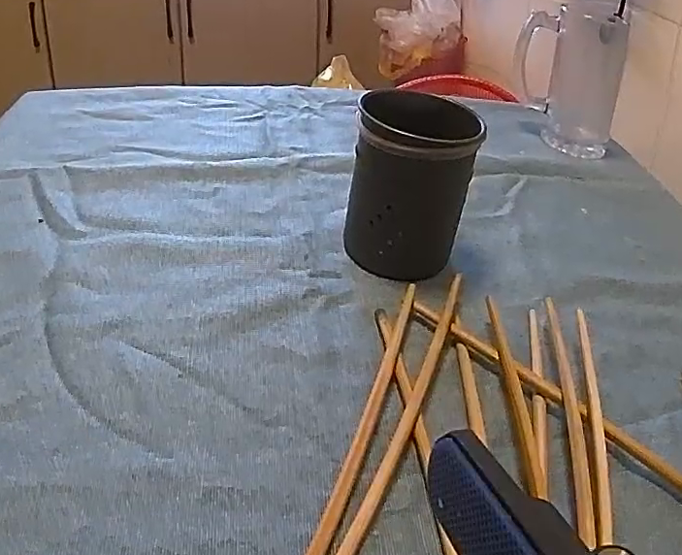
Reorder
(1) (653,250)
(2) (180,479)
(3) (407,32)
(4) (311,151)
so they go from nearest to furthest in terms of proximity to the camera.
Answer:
(2) (180,479) → (1) (653,250) → (4) (311,151) → (3) (407,32)

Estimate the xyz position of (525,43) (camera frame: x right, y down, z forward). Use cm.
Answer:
(20.9, -24.1, 58.6)

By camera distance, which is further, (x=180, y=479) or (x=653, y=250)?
(x=653, y=250)

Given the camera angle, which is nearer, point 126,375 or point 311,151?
point 126,375

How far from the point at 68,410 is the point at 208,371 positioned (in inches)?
2.92

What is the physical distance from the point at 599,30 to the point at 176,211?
45.0cm

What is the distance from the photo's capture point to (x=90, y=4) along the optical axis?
4.384 ft

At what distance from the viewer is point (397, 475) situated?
0.261 m

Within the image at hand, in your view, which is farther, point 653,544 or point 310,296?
point 310,296

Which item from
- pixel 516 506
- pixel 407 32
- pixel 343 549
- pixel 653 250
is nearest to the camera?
pixel 516 506

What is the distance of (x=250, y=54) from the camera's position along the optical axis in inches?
59.22

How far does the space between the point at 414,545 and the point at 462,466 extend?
0.487ft

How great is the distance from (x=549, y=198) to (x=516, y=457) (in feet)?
0.955

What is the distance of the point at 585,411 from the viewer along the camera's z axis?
0.944 feet

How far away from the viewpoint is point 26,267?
13.55 inches

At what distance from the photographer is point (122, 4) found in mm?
1354

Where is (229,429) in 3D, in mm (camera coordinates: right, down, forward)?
(-50, 71, 270)

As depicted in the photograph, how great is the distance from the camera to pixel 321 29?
4.885 feet

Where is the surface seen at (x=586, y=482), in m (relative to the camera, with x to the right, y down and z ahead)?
(0.118, 0.092, 0.249)

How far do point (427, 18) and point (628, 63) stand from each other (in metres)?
0.634

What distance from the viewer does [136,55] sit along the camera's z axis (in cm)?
144.4

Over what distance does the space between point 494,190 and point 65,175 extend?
1.186 feet

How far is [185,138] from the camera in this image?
0.524 meters
